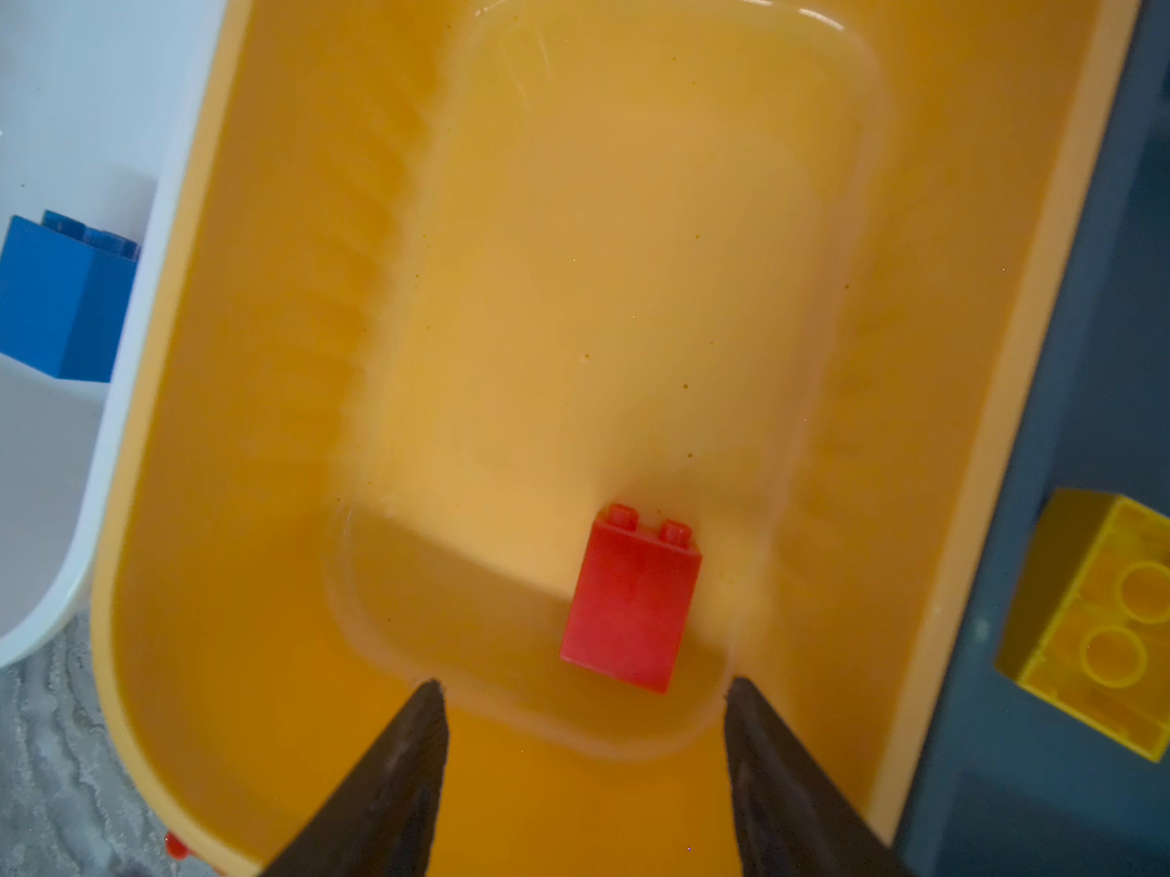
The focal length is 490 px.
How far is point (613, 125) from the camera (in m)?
0.154
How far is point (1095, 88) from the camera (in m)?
0.080
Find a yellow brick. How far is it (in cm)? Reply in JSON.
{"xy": [1128, 622], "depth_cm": 11.5}
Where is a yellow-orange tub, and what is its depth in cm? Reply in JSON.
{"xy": [257, 455], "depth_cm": 13.2}
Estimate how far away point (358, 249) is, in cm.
14.7
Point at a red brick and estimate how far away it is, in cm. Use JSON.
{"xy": [631, 607], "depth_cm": 13.7}
